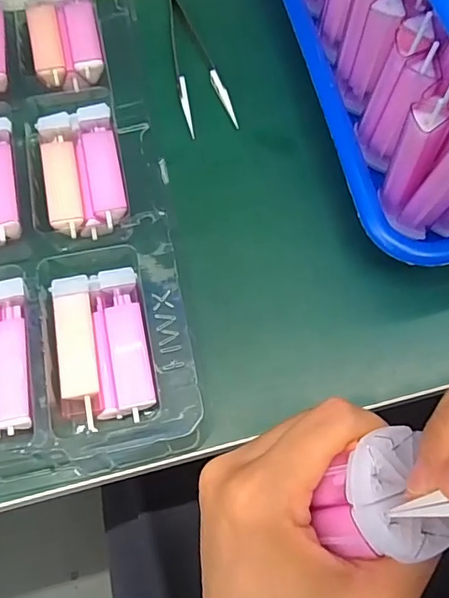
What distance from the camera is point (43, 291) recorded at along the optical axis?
0.236m

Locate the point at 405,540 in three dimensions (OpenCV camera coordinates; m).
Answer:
(0.052, 0.069, 0.140)

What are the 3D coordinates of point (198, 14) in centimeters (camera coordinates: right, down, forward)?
(-1.6, -17.9, 32.7)

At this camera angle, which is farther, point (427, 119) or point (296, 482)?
point (427, 119)

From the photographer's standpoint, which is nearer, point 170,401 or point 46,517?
point 170,401

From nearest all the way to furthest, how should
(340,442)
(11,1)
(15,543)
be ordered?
(340,442) < (11,1) < (15,543)

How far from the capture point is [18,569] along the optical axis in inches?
34.21

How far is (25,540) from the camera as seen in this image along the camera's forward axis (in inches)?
34.63

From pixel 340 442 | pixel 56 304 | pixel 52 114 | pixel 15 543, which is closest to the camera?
pixel 340 442

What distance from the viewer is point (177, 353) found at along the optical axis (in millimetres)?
221

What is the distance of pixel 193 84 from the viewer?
0.997 feet

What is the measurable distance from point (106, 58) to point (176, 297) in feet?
0.519

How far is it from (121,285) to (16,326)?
0.051 meters

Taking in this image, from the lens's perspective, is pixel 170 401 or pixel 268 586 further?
pixel 170 401

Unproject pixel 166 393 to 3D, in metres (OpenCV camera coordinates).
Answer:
(-0.025, 0.041, 0.217)

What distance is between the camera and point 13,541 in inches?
34.27

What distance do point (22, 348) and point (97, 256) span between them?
5.9 centimetres

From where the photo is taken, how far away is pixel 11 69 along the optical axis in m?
0.287

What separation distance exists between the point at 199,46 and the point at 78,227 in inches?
5.64

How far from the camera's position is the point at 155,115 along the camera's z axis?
0.294 meters

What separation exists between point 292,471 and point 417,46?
19.3 cm

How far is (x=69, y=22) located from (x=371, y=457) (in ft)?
0.973

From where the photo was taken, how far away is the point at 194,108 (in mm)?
299
